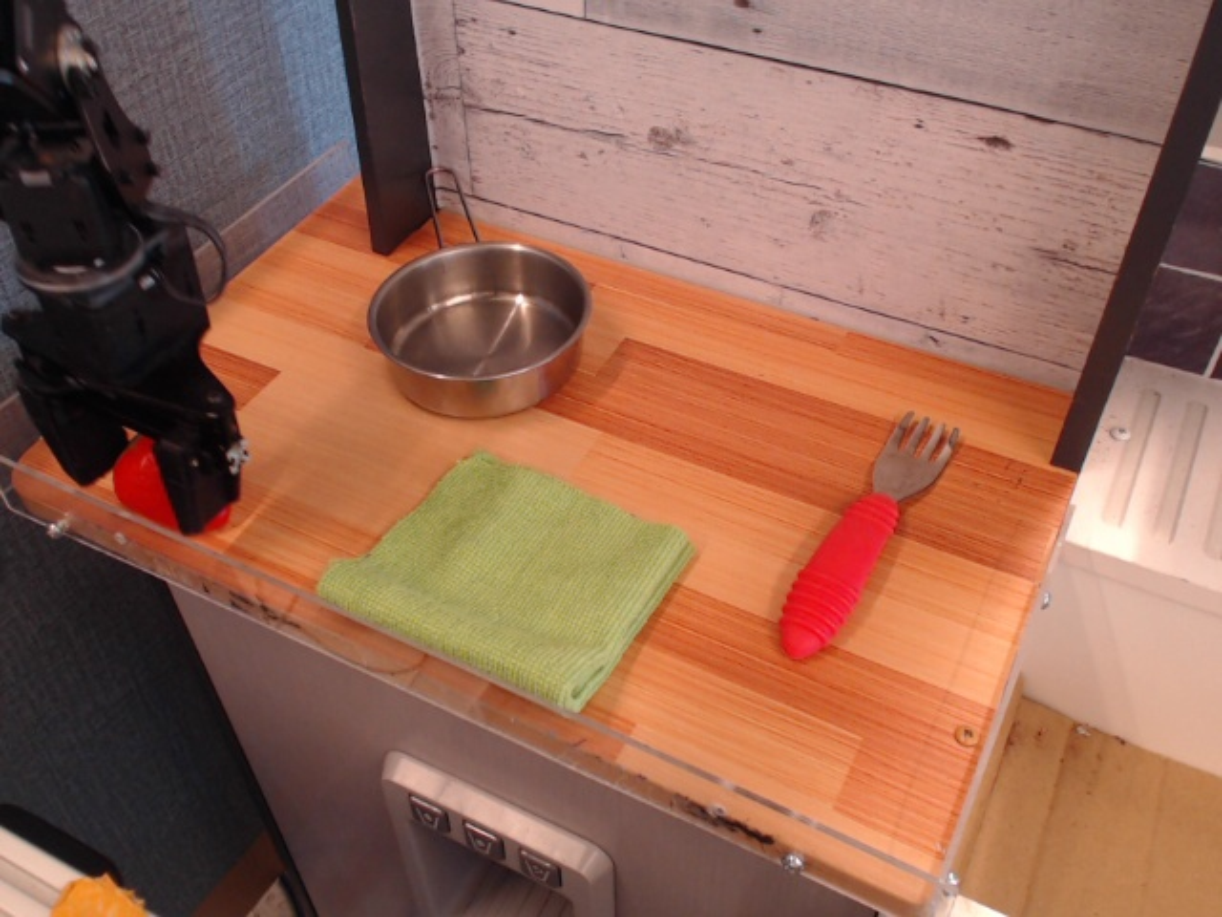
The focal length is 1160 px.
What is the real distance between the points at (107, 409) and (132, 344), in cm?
3.9
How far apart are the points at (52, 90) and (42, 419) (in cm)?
15.0
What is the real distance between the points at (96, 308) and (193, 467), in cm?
6.3
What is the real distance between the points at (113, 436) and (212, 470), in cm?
7.1
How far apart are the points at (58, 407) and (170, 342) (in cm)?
5.6
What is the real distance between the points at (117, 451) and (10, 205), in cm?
13.4
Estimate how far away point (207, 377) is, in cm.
40.2
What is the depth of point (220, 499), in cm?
44.0
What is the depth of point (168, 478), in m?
0.411
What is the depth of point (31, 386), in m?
0.421
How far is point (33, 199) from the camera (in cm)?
35.2
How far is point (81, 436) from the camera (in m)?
0.444
